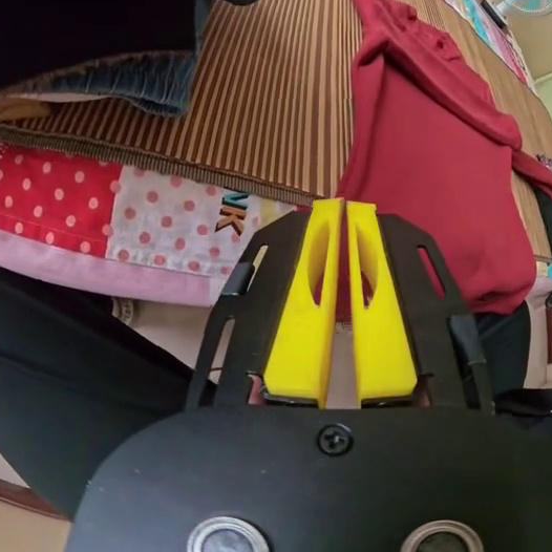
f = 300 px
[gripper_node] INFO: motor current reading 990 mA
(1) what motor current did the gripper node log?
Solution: It logged a motor current of 990 mA.
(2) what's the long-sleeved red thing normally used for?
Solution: wearing on the upper body
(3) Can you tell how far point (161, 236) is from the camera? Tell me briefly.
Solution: Maybe 11in.
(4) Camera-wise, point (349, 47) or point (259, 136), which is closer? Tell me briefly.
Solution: That's point (259, 136).
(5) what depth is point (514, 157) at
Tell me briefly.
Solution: Somewhere near 23in.
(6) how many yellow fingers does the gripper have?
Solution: two
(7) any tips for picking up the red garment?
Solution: Pinch a fold of the fabric and lift slowly so it doesn't drag or bunch up.
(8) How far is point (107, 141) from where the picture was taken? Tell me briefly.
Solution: It's about 9in away.
